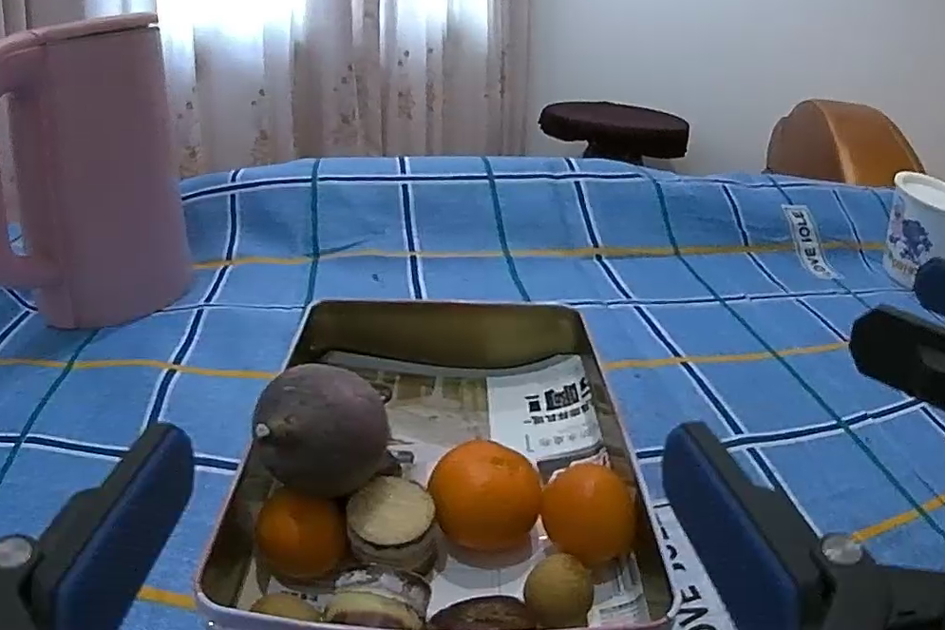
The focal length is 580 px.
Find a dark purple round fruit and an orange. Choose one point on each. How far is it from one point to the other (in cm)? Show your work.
Dark purple round fruit: at (324, 417), depth ≈ 18.9 cm
Orange: at (302, 535), depth ≈ 18.7 cm
Gap across the image ≈ 4.5 cm
Depth gap = 18.9 − 18.7 = 0.2 cm
Straight-line distance = √(gap across the image² + depth gap²) = √(4.5² + 0.2²) = 4.5 cm
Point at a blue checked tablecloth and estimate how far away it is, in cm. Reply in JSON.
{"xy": [679, 280], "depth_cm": 43.9}
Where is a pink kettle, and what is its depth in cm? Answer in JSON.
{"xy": [81, 174], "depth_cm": 33.5}
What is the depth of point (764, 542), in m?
0.07
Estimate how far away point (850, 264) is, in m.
0.47
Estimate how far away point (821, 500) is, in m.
0.22
